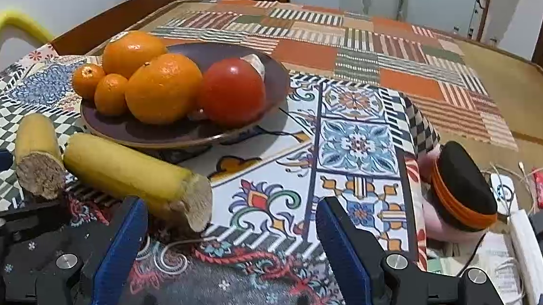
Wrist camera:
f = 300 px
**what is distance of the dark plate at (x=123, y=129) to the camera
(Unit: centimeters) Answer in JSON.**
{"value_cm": 23.6}

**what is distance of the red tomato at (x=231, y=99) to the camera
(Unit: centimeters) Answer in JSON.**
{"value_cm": 19.8}

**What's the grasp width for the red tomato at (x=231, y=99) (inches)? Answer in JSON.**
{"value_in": 1.8}

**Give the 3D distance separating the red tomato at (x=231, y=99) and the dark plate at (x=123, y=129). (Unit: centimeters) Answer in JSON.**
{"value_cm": 9.8}

